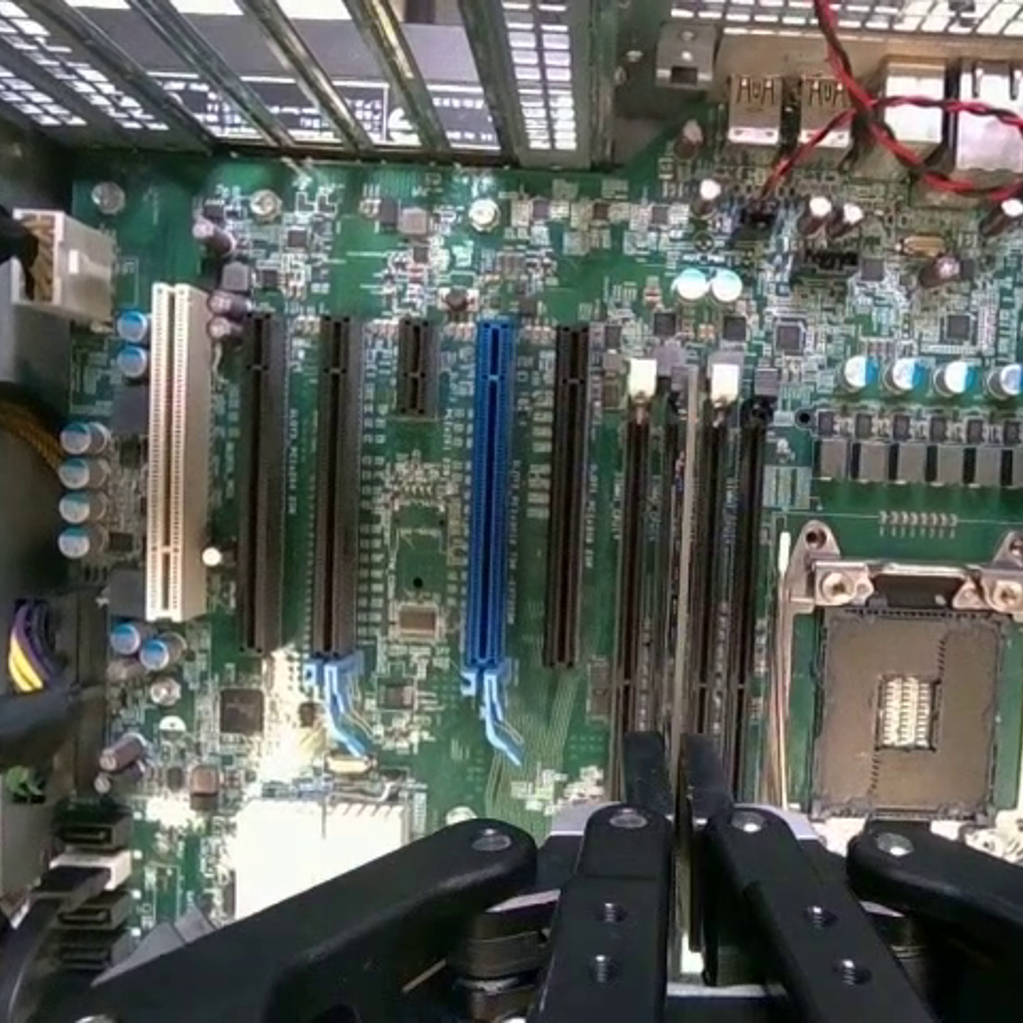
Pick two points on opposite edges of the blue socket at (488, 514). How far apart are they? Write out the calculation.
True size ≈ 9.1 cm
Endpoints: (484, 674), (495, 318)
Size in the image = √((495 − 484)² + (674 − 318)²) = 356 px
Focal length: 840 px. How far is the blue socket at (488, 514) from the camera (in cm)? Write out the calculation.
Depth = focal length × true size / size in the image = 840 × 9.1 / 356 = 21.5 cm
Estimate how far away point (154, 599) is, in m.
0.210
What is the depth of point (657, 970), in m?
0.076
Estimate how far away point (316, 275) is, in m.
0.222
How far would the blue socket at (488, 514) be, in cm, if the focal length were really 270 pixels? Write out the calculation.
Depth = focal length × true size / size in the image = 270 × 9.1 / 356 = 6.9 cm
